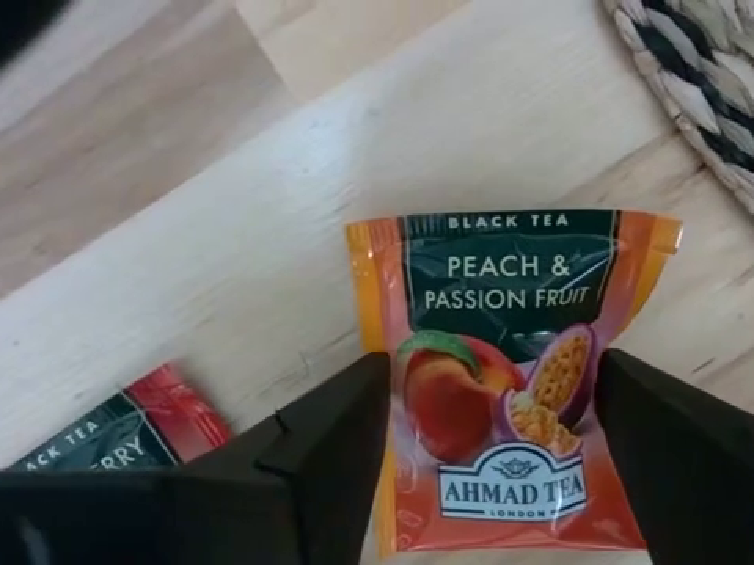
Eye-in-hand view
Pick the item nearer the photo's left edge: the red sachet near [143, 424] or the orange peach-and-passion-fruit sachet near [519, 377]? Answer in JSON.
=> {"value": "the red sachet"}
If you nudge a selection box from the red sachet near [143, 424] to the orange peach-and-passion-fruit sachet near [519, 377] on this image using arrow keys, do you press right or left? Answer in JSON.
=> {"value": "right"}
